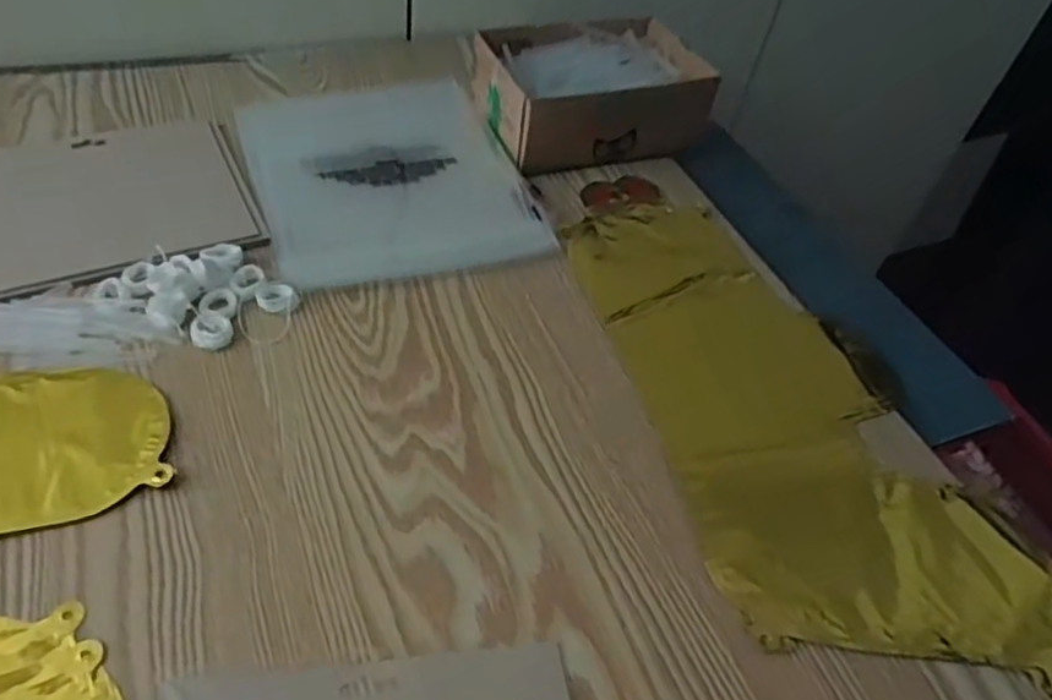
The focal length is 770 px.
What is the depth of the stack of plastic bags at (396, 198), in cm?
63.5
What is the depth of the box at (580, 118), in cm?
69.8
